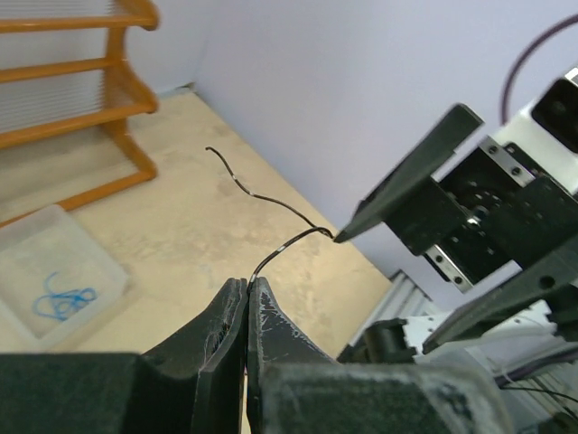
> How far into the scene is the spot at pixel (472, 122), counting from the camera?
253 mm.
> depth from camera for the spot at pixel (474, 221)
278 mm.
> Need to know if the spot at pixel (253, 343) is further from the camera than the spot at pixel (451, 44). Yes or no?
No.
> Tell me which of the spot at pixel (136, 213) and the spot at pixel (227, 176) is more distant from the lens.
The spot at pixel (227, 176).
